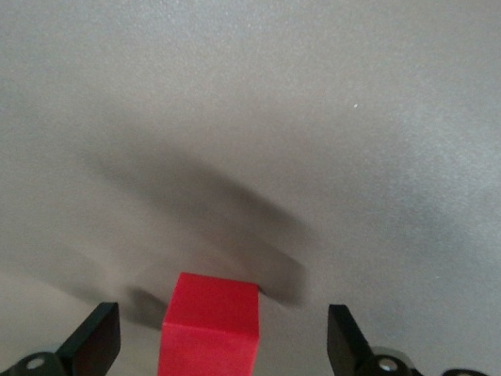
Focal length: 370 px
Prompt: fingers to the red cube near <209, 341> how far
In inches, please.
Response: My estimate: 1.8 in.

